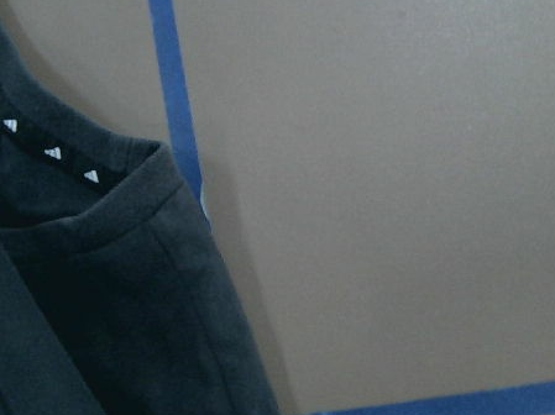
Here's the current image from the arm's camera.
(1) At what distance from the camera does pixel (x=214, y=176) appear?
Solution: 21 cm
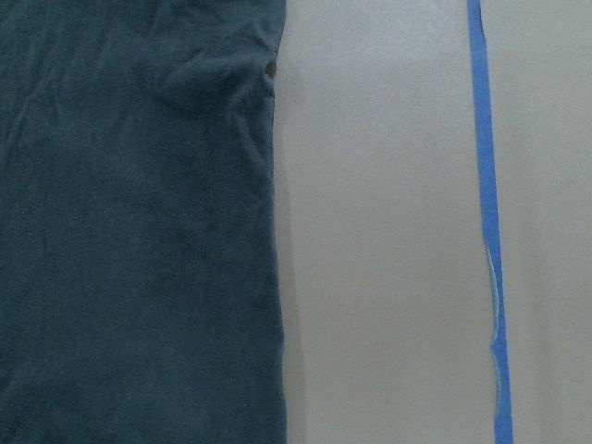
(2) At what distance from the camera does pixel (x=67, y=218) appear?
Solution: 29 cm
